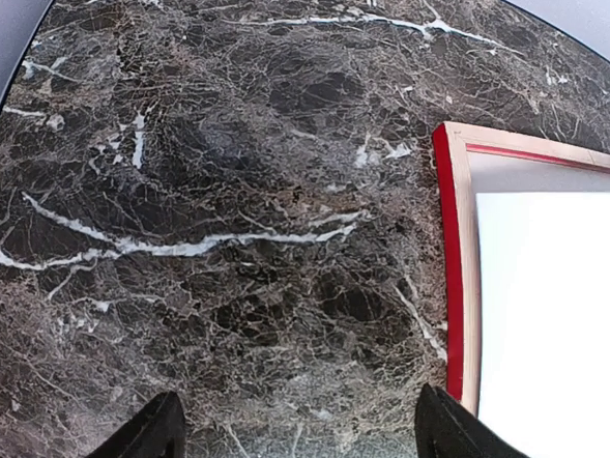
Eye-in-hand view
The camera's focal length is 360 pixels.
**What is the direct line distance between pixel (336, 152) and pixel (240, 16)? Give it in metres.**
It's about 0.136 m.

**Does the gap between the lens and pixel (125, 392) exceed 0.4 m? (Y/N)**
N

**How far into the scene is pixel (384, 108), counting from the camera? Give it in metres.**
Close to 0.244 m.

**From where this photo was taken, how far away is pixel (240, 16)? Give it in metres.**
Somewhere near 0.241 m.

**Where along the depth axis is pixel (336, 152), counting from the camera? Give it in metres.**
Looks like 0.230 m.

